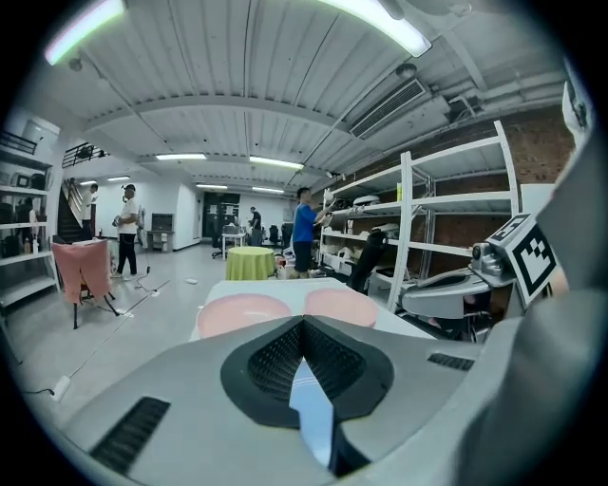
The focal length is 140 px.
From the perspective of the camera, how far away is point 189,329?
1.079m

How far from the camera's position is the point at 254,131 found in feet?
7.580

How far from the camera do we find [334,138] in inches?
94.62

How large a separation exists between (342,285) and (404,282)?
1.041 m

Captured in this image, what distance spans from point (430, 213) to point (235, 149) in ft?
13.465

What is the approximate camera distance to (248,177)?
5.048 metres

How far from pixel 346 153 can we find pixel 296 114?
168.0 centimetres

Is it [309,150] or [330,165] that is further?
[330,165]

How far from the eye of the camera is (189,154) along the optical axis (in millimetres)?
2252

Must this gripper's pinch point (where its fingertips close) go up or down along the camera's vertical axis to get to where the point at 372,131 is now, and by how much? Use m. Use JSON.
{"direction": "up", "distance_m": 1.719}

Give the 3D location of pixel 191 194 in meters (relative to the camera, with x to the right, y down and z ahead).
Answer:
(-4.479, -1.942, 4.748)

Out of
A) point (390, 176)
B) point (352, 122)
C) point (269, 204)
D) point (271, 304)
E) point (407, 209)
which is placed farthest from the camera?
point (269, 204)

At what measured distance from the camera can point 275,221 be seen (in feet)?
19.531

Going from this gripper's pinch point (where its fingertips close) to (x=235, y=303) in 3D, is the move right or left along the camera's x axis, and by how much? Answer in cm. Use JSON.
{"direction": "left", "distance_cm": 23.2}

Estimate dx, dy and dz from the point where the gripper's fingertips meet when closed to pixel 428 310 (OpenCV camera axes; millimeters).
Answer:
(137, 26, 15)

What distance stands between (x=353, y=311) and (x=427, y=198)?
4.343 feet

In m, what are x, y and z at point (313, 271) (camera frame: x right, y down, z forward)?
(0.189, 0.556, 2.741)

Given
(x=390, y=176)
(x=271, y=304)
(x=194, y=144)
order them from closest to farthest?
(x=271, y=304), (x=390, y=176), (x=194, y=144)

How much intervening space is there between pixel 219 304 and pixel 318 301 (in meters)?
0.339

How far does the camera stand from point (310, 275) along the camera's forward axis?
2.665 m

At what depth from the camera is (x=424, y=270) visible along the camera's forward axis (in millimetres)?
1523

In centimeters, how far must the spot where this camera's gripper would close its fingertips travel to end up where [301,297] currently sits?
46.8

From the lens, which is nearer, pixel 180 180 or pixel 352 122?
pixel 352 122

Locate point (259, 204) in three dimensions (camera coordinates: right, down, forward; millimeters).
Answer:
(-1808, -1582, 5741)

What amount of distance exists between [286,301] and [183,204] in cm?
602.2

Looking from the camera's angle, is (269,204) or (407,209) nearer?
(407,209)

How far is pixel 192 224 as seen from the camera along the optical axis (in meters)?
5.178
